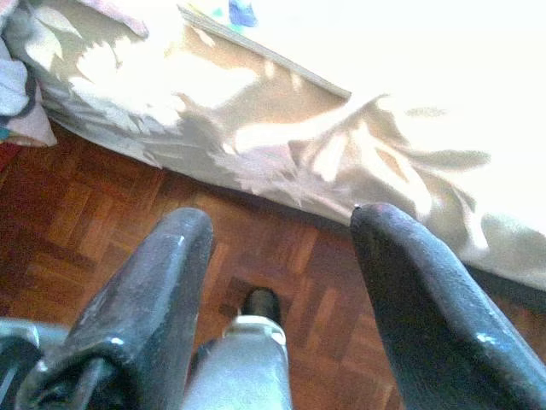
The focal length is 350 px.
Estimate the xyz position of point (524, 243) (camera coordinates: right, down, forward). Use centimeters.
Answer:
(21.5, 3.5, 28.3)

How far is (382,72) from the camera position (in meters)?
0.248

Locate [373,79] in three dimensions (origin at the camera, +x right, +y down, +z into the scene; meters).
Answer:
(0.077, -0.089, 0.249)

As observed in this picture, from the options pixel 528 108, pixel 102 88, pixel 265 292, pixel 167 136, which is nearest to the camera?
pixel 528 108

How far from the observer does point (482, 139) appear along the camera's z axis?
251 mm

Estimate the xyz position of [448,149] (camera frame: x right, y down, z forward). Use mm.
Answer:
(136, -39, 256)

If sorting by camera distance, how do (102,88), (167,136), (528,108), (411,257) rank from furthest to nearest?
(167,136) > (102,88) > (528,108) > (411,257)

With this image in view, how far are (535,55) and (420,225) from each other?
0.251 m

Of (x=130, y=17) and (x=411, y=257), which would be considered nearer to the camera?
(x=411, y=257)

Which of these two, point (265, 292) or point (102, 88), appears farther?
point (265, 292)

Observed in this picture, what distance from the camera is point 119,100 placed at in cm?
31.3

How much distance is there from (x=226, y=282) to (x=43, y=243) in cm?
40.1

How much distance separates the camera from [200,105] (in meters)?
0.284

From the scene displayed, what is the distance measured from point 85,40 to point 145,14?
6.2 centimetres

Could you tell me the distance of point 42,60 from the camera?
309 mm

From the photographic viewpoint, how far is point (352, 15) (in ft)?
0.820

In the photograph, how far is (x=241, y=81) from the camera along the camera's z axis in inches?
10.51

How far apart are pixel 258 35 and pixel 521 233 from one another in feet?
0.867

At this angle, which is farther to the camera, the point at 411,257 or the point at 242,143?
the point at 242,143

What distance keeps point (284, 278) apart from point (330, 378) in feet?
0.705

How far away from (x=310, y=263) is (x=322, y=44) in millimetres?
499

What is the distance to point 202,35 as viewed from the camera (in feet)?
0.853

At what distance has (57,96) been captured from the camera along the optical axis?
351mm
